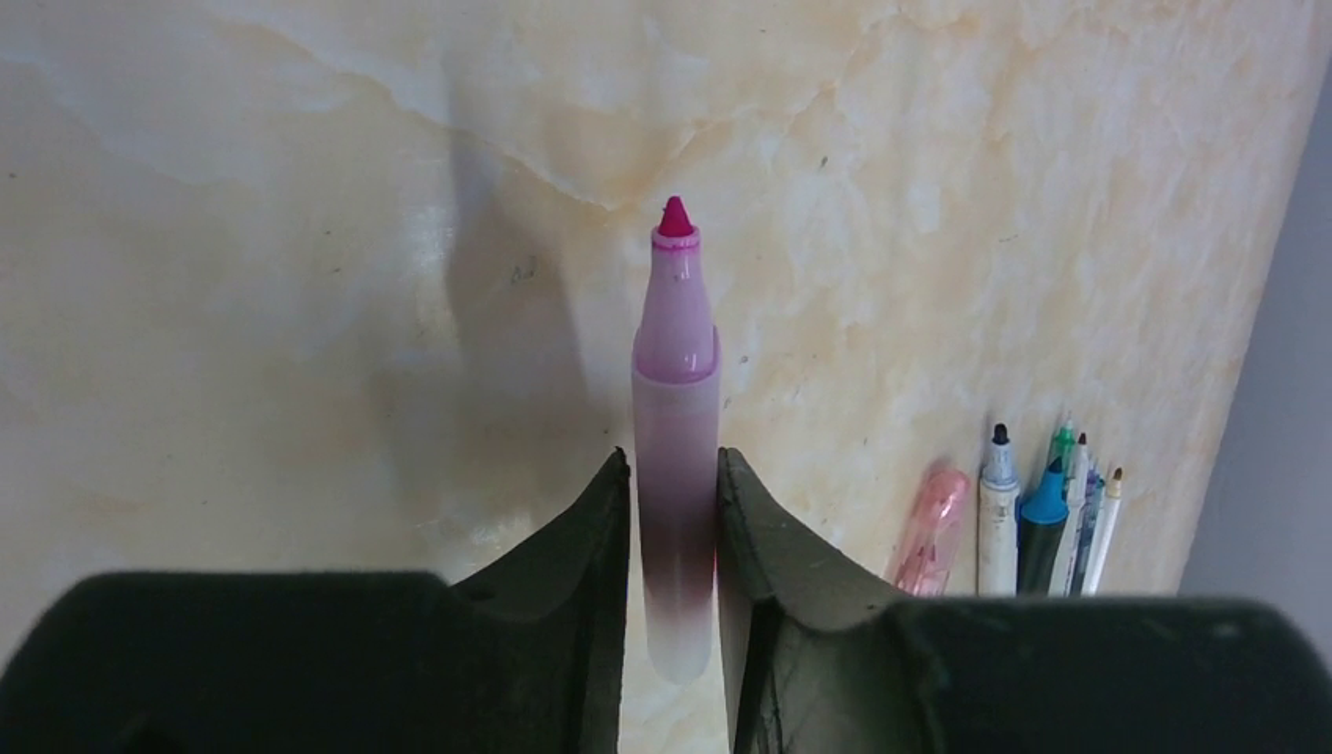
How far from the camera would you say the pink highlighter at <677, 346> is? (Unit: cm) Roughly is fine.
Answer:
10 cm
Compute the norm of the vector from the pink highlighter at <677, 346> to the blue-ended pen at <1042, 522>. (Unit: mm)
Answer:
261 mm
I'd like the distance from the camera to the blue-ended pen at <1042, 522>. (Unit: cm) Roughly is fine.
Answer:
30 cm
